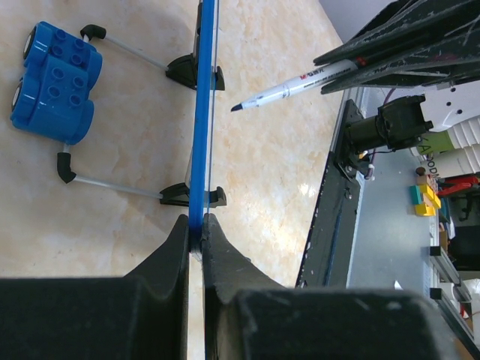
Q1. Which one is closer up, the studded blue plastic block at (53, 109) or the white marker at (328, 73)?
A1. white marker

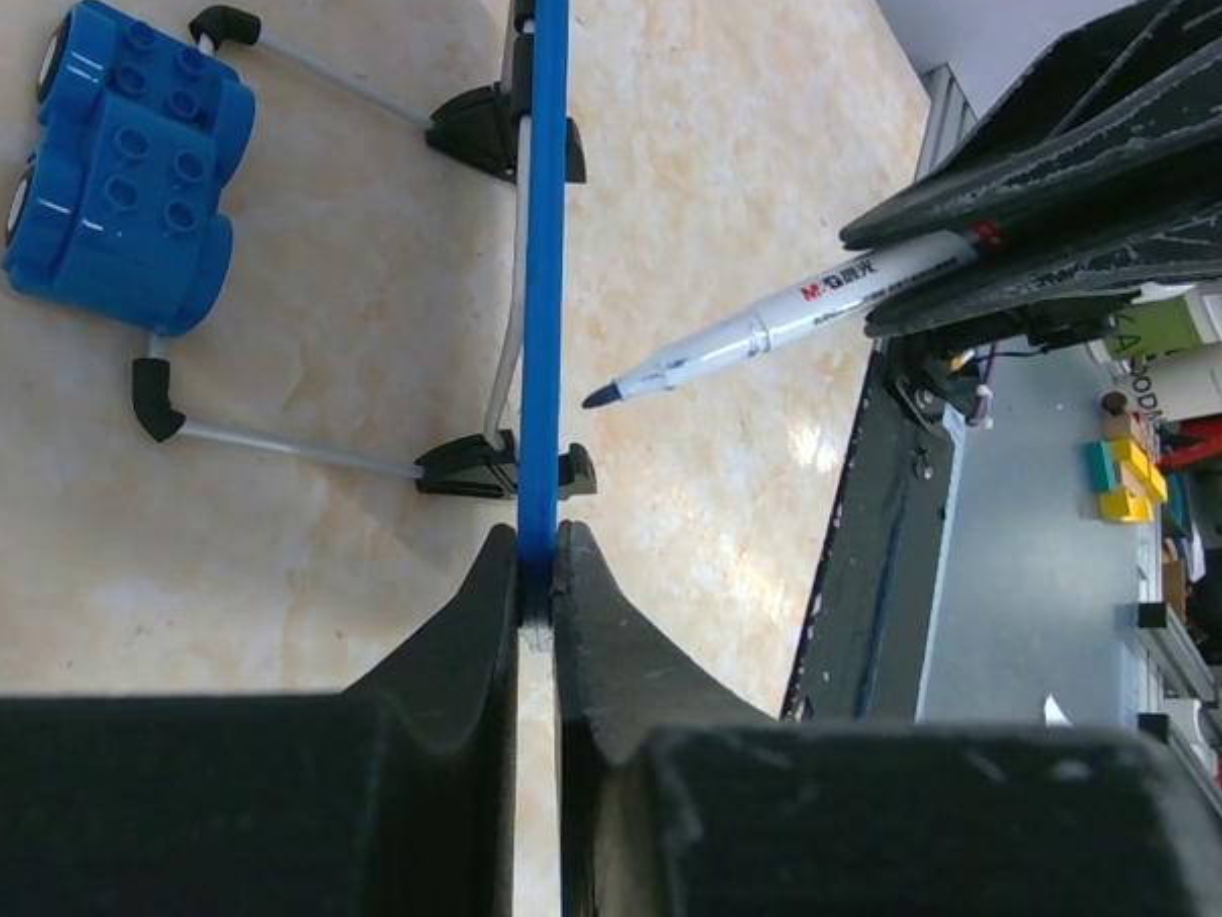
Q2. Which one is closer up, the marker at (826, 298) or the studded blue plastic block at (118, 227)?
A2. marker

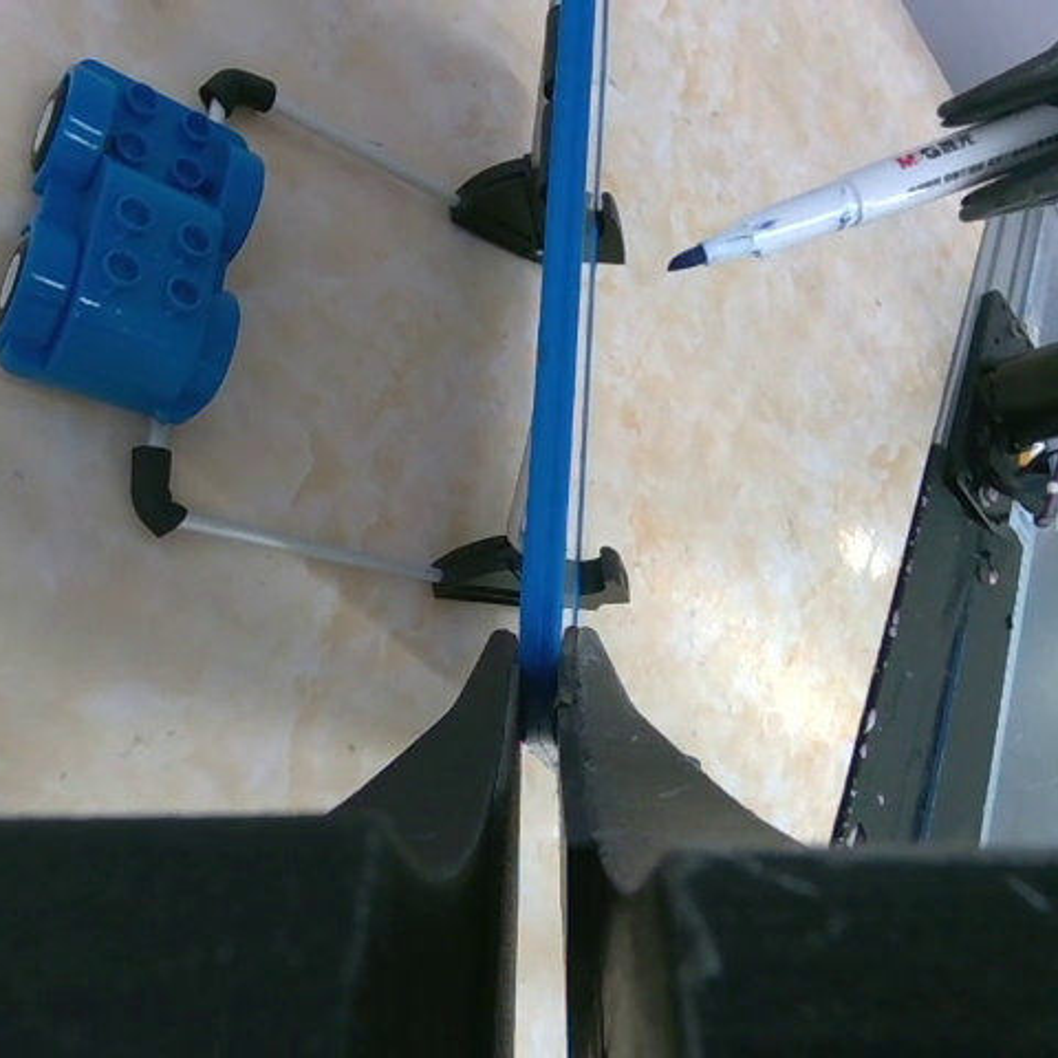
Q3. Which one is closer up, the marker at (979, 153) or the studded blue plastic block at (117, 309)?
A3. marker

